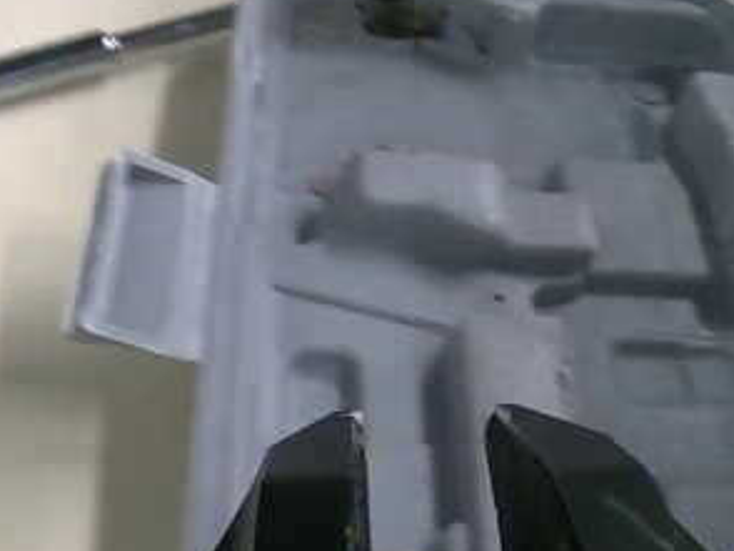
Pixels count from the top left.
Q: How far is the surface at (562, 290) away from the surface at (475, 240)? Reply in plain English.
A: A string stretched from the surface at (562, 290) to the surface at (475, 240) would measure 0.019 m.
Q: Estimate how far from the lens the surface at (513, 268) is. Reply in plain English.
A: The estimated depth of the surface at (513, 268) from the camera is 0.187 m.
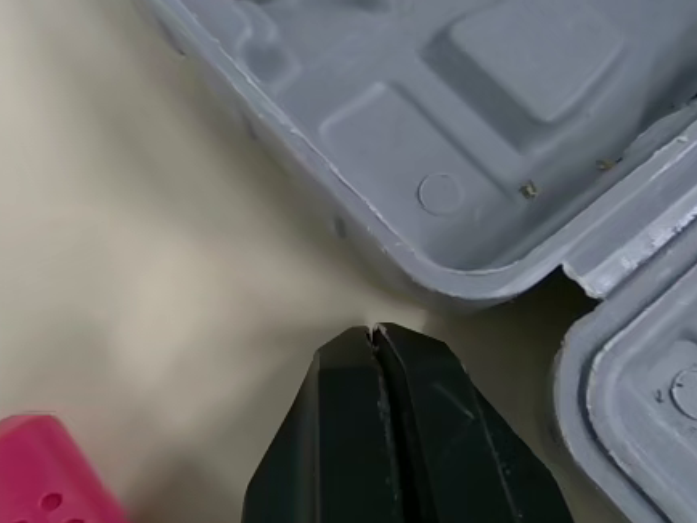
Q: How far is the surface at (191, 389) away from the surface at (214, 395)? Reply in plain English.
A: A string stretched from the surface at (191, 389) to the surface at (214, 395) would measure 0.004 m.
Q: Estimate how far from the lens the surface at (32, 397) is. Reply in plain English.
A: The estimated depth of the surface at (32, 397) from the camera is 0.100 m.
